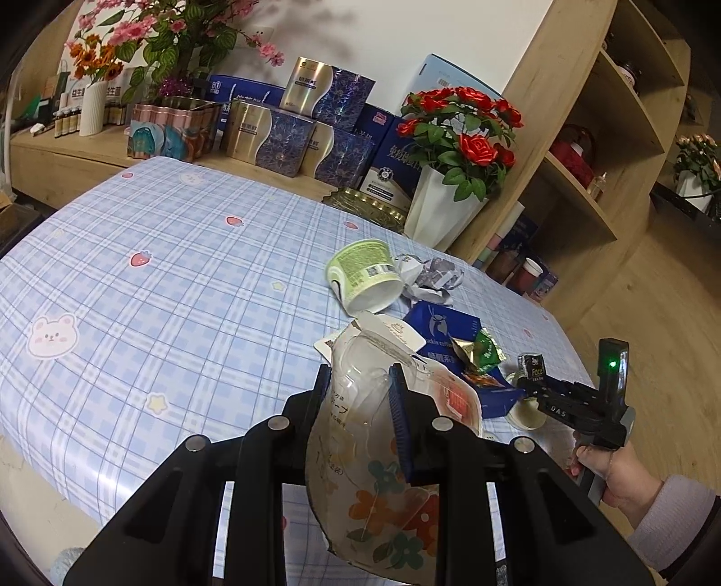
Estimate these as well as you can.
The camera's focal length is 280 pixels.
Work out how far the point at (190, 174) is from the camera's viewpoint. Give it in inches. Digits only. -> 16.9
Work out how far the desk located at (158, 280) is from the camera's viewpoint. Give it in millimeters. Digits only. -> 239
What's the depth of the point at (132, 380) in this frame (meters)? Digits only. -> 0.159
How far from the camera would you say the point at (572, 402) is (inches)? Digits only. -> 8.8
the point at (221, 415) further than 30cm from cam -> No.
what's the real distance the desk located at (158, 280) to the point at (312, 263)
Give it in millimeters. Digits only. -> 206
